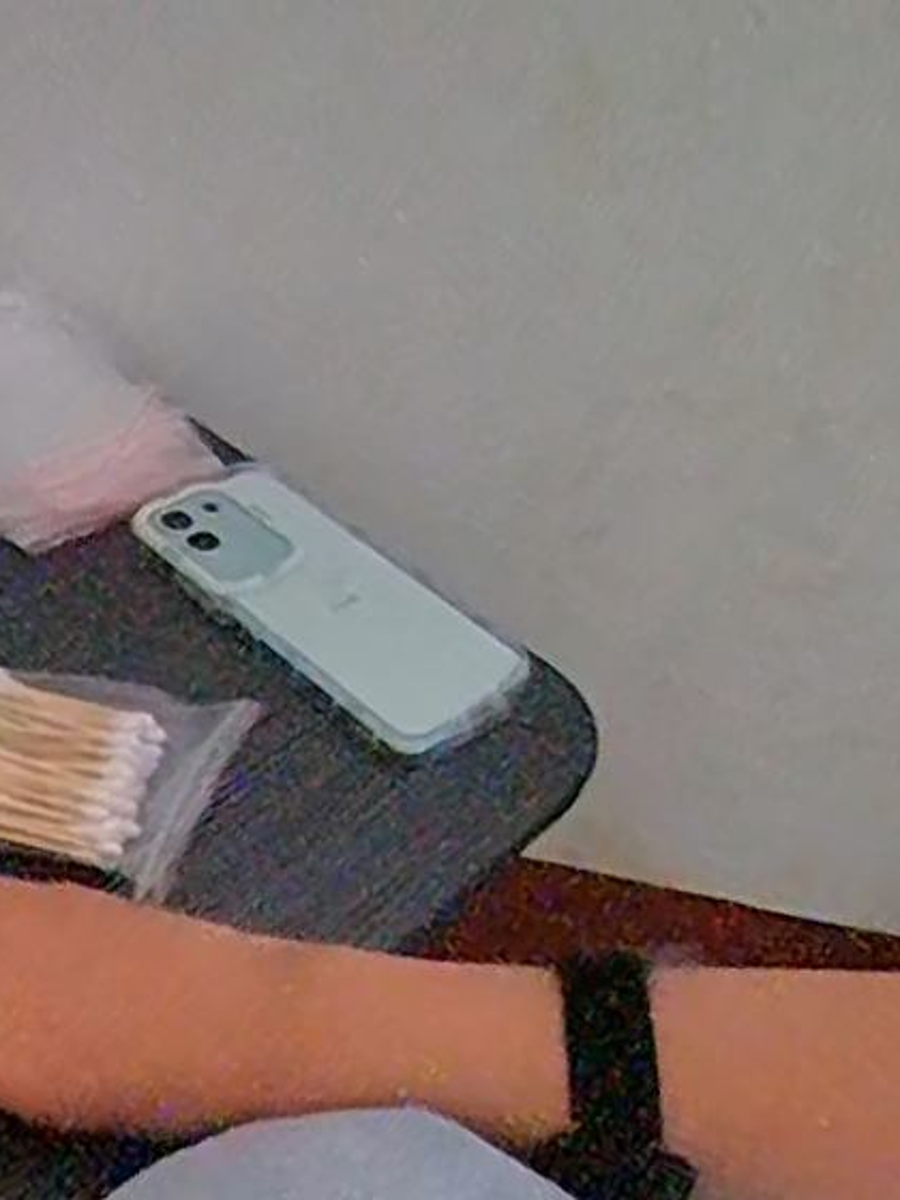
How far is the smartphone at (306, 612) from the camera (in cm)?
51.3
